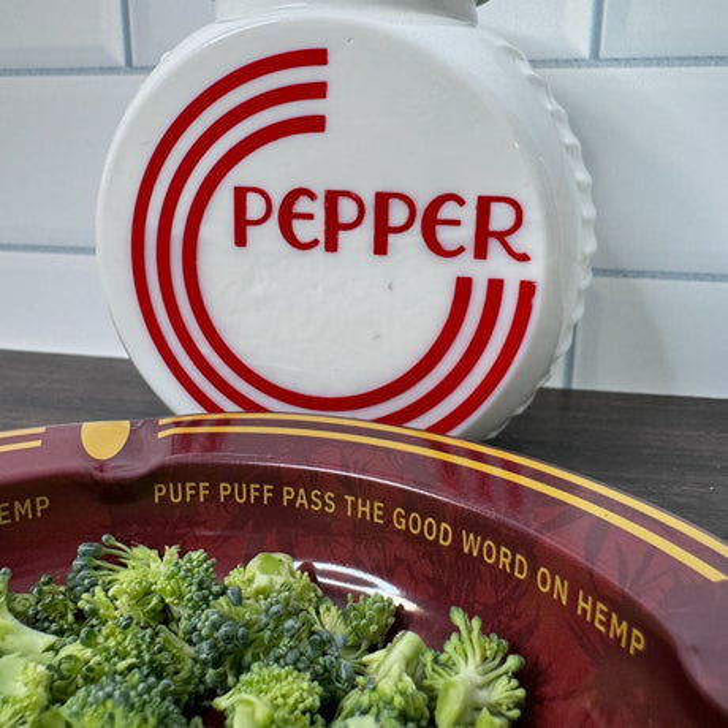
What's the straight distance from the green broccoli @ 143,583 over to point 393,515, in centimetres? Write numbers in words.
four centimetres
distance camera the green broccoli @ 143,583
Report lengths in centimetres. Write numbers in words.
seventeen centimetres
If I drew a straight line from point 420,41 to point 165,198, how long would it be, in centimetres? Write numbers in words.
five centimetres
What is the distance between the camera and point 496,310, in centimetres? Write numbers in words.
twenty centimetres
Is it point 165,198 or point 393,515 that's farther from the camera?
point 165,198
